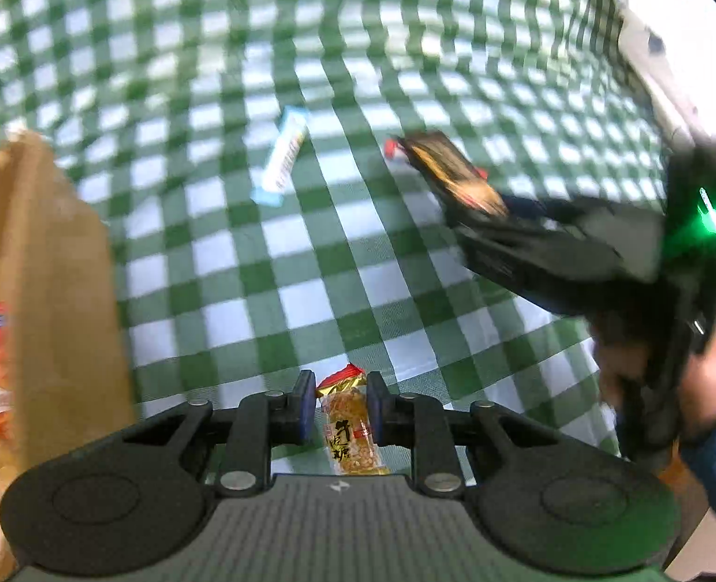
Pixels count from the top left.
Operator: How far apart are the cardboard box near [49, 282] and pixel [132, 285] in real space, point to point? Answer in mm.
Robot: 103 millimeters
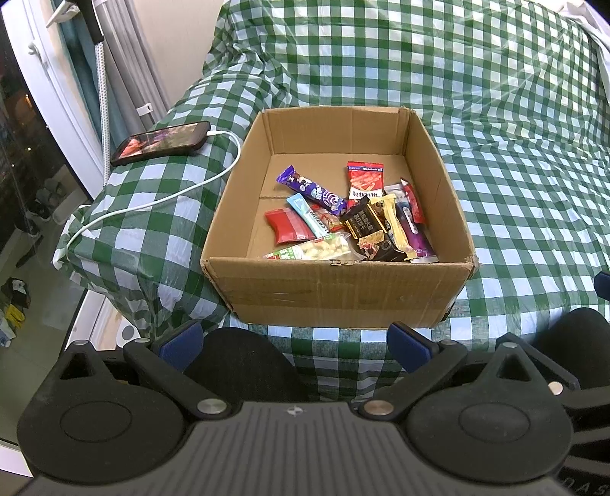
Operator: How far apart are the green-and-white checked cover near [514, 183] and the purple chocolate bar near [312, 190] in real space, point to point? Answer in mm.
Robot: 453 millimeters
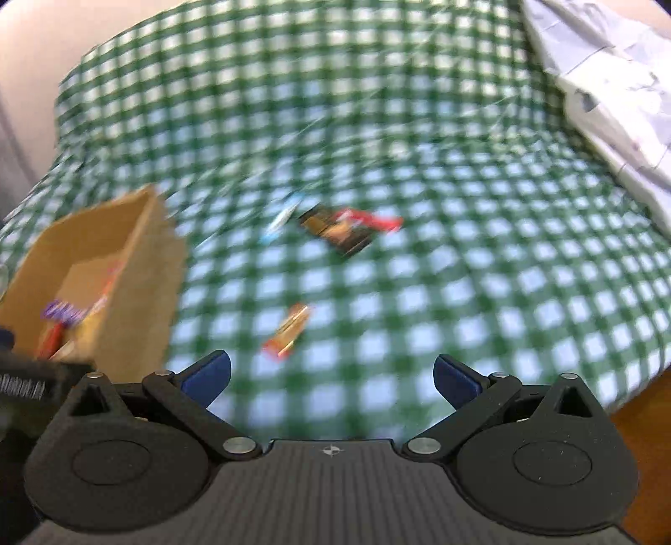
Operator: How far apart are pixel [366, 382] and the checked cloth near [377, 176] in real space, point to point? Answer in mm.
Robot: 395 millimeters
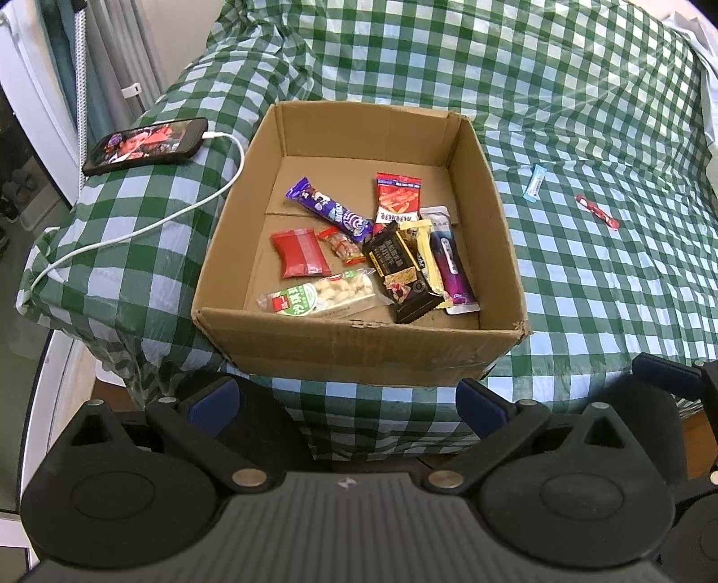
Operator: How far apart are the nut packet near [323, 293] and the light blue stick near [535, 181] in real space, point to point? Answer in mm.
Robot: 460 millimeters
